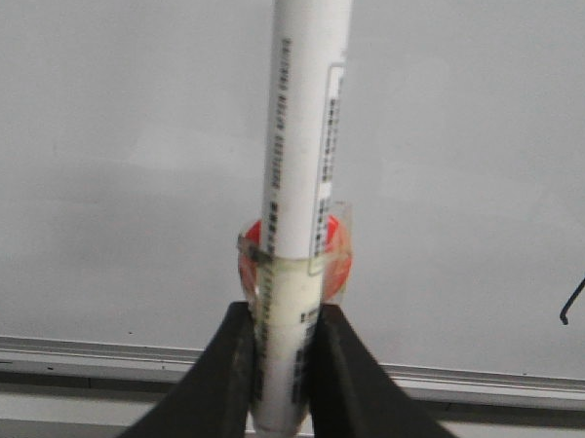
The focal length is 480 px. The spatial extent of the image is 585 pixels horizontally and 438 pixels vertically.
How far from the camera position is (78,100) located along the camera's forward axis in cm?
15.4

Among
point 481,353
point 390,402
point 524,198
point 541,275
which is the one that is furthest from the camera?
point 481,353

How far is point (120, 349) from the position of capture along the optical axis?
0.730ft

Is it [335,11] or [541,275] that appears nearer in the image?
[335,11]

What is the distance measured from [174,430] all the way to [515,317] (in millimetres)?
194

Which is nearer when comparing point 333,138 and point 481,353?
point 333,138

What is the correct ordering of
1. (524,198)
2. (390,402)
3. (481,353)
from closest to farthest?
1. (390,402)
2. (524,198)
3. (481,353)

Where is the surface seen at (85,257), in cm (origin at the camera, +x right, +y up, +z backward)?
(-8.2, -1.5, -19.1)

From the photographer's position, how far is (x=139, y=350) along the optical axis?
22.4 cm

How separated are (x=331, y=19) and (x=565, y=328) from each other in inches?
8.10

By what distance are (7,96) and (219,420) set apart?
134 mm

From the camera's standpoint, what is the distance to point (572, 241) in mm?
196

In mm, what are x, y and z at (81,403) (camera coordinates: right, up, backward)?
(-109, -95, -253)

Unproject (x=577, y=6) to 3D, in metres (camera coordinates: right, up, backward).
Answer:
(0.085, 0.063, -0.143)

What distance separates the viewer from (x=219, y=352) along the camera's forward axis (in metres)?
0.089

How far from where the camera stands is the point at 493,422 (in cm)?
28.5

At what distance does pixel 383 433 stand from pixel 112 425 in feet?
0.729

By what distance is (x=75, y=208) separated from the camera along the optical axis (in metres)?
0.178

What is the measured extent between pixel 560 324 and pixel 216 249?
0.523 feet

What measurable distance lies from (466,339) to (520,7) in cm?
14.7

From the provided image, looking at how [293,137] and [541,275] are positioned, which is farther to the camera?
[541,275]

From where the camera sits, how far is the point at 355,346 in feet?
0.306

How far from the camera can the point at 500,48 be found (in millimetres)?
149
